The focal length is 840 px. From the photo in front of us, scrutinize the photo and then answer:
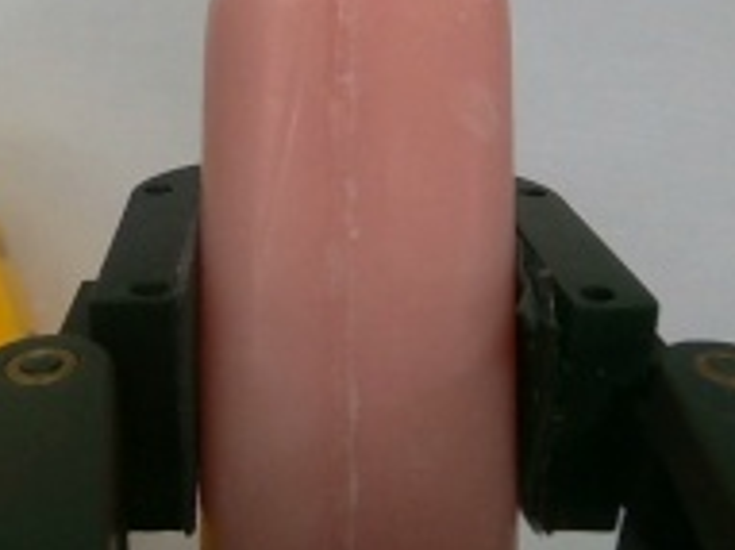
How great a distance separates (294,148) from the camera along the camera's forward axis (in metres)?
0.073

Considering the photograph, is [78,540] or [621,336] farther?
[621,336]

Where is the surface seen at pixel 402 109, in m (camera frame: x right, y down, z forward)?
(0.003, -0.015, 0.074)

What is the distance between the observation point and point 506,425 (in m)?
0.080

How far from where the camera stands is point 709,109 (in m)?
0.228

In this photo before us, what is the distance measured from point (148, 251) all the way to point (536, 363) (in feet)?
0.130

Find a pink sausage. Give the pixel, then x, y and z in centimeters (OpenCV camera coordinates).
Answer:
[355,332], at (-0.1, 0.5, 7.4)

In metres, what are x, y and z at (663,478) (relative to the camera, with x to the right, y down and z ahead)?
(0.025, 0.018, 0.075)

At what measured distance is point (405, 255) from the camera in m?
0.075

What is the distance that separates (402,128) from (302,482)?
32 millimetres

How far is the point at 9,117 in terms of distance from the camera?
0.211 metres

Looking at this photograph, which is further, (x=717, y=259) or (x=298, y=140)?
(x=717, y=259)

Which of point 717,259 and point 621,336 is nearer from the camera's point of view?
point 621,336

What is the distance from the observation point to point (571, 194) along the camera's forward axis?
0.721 ft

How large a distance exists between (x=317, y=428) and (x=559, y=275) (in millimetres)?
27

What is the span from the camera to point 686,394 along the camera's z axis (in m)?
0.074

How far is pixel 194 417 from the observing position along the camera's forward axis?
0.265ft

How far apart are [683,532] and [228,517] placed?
0.039 m
